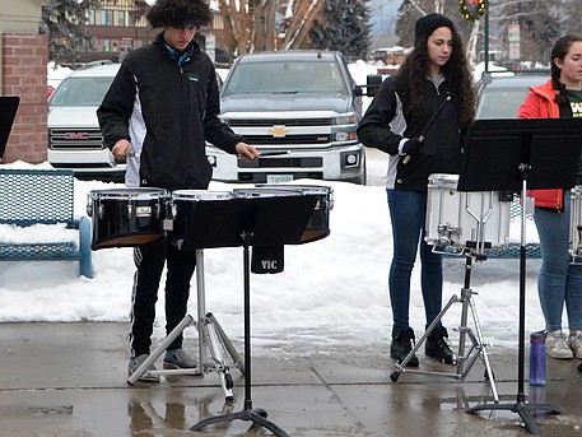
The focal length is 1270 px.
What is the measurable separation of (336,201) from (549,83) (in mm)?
3875

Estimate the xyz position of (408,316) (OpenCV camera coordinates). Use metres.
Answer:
(0.72, 0.60, 8.03)

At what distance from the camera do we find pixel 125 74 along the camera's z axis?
7.11m

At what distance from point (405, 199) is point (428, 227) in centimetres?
41

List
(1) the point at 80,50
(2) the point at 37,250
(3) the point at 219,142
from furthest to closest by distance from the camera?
(1) the point at 80,50
(2) the point at 37,250
(3) the point at 219,142

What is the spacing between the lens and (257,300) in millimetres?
9408

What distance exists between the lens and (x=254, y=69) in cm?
1947

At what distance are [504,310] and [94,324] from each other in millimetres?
3039

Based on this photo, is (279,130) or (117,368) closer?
(117,368)

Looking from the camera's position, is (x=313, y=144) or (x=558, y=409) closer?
(x=558, y=409)

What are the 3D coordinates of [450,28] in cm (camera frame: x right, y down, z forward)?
(95, -114, 766)

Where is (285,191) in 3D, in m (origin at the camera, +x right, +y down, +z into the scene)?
(-0.03, -0.13, 6.34)

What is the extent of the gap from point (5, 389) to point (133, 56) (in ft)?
6.53

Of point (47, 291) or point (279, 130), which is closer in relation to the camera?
point (47, 291)

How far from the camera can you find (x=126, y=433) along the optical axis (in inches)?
245

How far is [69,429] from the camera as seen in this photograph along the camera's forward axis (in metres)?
6.26

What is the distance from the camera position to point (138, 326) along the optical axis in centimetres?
733

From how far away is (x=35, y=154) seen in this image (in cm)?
1539

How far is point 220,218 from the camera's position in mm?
6079

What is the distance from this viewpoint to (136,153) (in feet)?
23.6

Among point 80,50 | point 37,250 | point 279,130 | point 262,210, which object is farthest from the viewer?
point 80,50

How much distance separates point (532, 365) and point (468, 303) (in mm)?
504

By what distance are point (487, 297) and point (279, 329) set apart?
6.35ft
